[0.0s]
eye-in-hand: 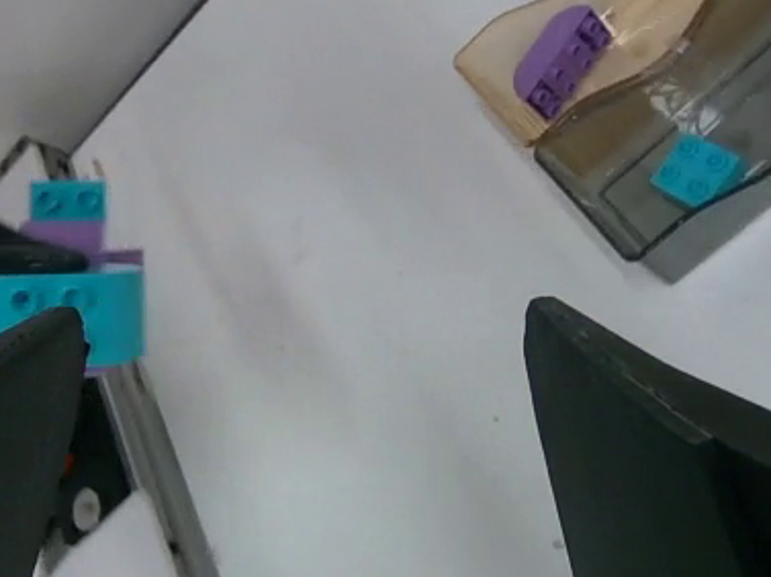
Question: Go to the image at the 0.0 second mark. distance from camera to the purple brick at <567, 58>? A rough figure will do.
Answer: 45 cm

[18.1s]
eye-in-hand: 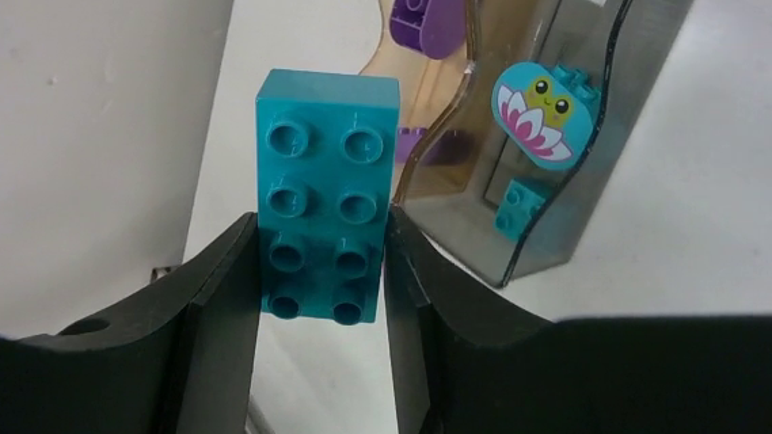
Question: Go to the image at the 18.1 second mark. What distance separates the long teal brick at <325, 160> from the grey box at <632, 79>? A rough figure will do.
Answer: 19 cm

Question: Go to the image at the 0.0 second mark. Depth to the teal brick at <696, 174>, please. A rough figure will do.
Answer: 40 cm

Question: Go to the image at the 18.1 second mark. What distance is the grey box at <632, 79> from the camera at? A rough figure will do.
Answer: 25 cm

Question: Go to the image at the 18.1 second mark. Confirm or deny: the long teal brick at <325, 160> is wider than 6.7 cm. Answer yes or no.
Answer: No

